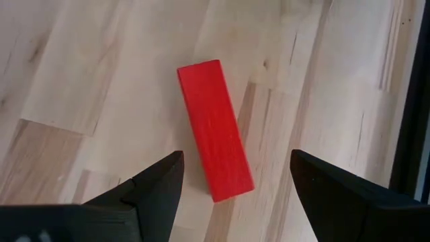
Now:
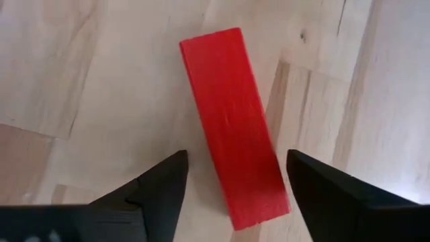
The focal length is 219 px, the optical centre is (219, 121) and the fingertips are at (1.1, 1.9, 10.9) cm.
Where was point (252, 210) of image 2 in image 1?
[227, 187]
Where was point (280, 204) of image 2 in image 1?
[247, 183]
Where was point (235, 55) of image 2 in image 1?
[215, 79]
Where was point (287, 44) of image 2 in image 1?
[254, 69]
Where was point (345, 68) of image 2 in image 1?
[296, 87]
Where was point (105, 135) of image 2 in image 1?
[123, 133]
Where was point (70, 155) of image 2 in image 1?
[94, 148]
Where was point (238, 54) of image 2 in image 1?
[217, 78]
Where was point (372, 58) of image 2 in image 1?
[315, 80]
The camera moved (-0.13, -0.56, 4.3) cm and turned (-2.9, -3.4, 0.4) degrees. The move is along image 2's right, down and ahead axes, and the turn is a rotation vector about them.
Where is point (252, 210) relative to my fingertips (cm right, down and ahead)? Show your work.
In image 1: (227, 187)
Lens distortion: small
With the camera's turn undone = (227, 187) rotated by (2.9, 3.4, -0.4) degrees = (240, 175)
Parallax in y = 175 - 210 = -35 px
Pixels from centre = 175 - 121 = 54 px
Depth = (focal length * move down - pixels from centre * move ahead) / parallax = (219 * (-0.56) - 54 * 4.3) / (-35) = (-122.64 - 232.2) / (-35) = -354.84 / (-35) = 10.1 cm
Right of the camera = (x - centre x) * depth / focal length = (252 - 219) * 10.1 / 219 = 1.5 cm
Down from the camera = (y - centre y) * depth / focal length = (210 - 121) * 10.1 / 219 = 4.1 cm
From the fingertips = (right, down, depth) - fingertips = (1.5, 4.1, 10.1) - (1.1, 1.9, 10.9) = (0.4, 2.2, -0.8) cm
Between the fingers? no
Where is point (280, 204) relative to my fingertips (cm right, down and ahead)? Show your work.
In image 1: (247, 183)
Lens distortion: small
With the camera's turn undone = (247, 183) rotated by (2.9, 3.4, -0.4) degrees = (260, 171)
Parallax in y = 171 - 204 = -33 px
Pixels from centre = 171 - 121 = 50 px
Depth = (focal length * move down - pixels from centre * move ahead) / parallax = (219 * (-0.56) - 50 * 4.3) / (-33) = (-122.64 - 215) / (-33) = -337.64 / (-33) = 10.2 cm
Right of the camera = (x - centre x) * depth / focal length = (280 - 219) * 10.2 / 219 = 2.8 cm
Down from the camera = (y - centre y) * depth / focal length = (204 - 121) * 10.2 / 219 = 3.9 cm
From the fingertips = (right, down, depth) - fingertips = (2.8, 3.9, 10.2) - (1.1, 1.9, 10.9) = (1.7, 2.0, -0.7) cm
Between the fingers? maybe
